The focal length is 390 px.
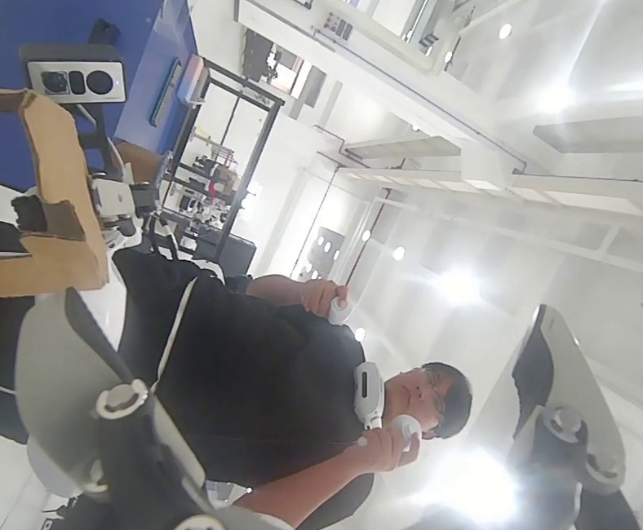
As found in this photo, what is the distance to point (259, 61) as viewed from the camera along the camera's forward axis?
6.81m

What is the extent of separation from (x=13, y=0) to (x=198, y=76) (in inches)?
25.44

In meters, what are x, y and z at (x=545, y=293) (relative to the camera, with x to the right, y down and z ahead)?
(3.123, 0.385, 5.196)

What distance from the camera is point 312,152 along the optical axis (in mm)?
7721

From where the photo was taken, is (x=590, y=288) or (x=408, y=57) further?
(x=408, y=57)

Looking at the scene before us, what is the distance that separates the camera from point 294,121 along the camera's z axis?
748.0 cm

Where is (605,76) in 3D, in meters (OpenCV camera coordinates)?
(3.193, -2.140, 4.179)

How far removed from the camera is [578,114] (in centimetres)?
448.7

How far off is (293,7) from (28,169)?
578.6 cm

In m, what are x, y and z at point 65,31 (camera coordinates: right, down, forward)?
(-0.358, -0.327, 0.565)

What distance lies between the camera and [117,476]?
2.68 inches

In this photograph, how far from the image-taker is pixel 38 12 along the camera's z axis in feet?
1.80

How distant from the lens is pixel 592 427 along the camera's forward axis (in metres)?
0.08

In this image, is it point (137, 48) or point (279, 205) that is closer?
point (137, 48)

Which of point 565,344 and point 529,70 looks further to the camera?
point 529,70

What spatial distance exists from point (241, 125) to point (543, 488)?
19.300 ft

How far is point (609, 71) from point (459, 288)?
3324 mm

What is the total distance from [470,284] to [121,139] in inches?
231.27

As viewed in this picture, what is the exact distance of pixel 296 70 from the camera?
6996 mm

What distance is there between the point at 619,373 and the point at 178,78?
532.3 centimetres

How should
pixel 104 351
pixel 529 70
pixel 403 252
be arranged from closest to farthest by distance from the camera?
pixel 104 351, pixel 529 70, pixel 403 252

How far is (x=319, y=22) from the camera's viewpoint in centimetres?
543.6

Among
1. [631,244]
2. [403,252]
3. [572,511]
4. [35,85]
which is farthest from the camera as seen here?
[403,252]
